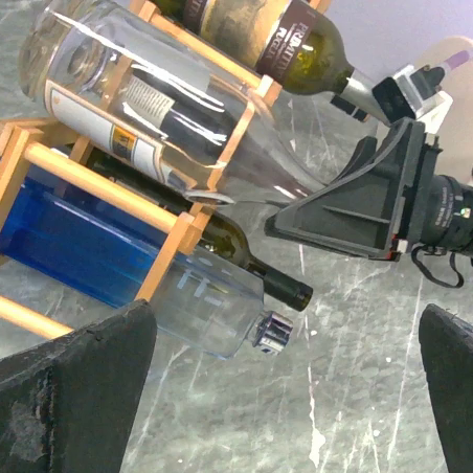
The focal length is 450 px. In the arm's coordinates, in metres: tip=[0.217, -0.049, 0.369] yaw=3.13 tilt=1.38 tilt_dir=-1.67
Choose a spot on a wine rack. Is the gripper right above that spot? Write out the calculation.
Wine rack: at (23, 141)
Where the gripper would land: (137, 420)
Offset right in the picture ≈ -0.115 m
Offset up in the picture ≈ 0.122 m
Picture right, in the arm's axes = (cos(yaw), sin(yaw)) = (cos(3.13), sin(3.13)) = (-1.000, 0.012)
Picture up, in the arm's axes = (-sin(yaw), cos(yaw)) = (-0.012, -1.000)
Move = offset right × picture right + offset up × picture up = -0.115 × (-1.000, 0.012) + 0.122 × (-0.012, -1.000) = (0.114, -0.123) m
Target = tip + move = (0.217, -0.049) + (0.114, -0.123) = (0.331, -0.172) m
Length of the move = √(0.114² + (-0.123)²) = 0.168 m
Lined up (within 0.02 m)? 0.168 ≥ 0.02, so no
